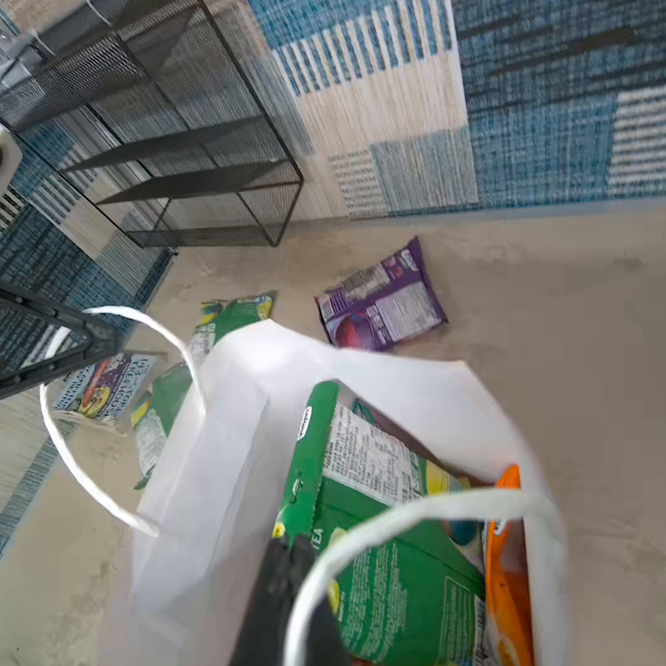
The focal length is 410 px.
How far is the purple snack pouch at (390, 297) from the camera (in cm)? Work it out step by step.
Real span: about 13.9 cm
Opposite edges: (325, 328), (429, 280)
Span in the image = sqrt((429 - 325)^2 + (328 - 280)^2) = 115 px
Depth = focal length * real span / span in the image = 410 * 13.9 / 115 = 49.6 cm
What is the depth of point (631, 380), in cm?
36.7
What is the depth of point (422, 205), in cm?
60.7
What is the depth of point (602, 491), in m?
0.34
